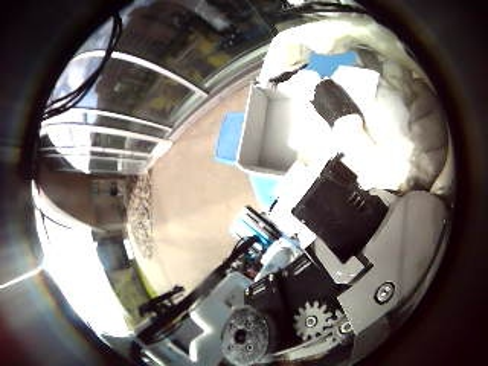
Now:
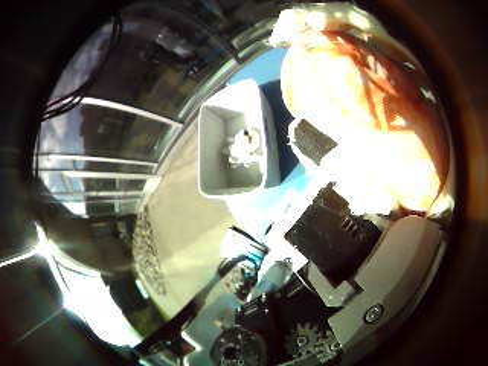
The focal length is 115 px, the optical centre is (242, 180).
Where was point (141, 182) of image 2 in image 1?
[150, 144]
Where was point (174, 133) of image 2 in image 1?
[196, 101]
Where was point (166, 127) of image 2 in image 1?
[190, 93]
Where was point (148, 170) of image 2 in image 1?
[161, 133]
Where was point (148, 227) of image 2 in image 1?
[148, 190]
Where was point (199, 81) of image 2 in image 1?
[232, 56]
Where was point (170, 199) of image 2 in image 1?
[177, 166]
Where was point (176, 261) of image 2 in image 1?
[170, 227]
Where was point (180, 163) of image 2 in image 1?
[196, 133]
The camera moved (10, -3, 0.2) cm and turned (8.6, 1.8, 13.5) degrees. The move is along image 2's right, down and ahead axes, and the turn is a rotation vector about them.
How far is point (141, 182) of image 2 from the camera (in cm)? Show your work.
Match in image 1: (150, 144)
Lens distortion: too large to triangulate
Estimated depth ≈ 232.3 cm
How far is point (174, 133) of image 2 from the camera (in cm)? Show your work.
Match in image 1: (196, 101)
Lens distortion: too large to triangulate
Estimated depth ≈ 171.4 cm
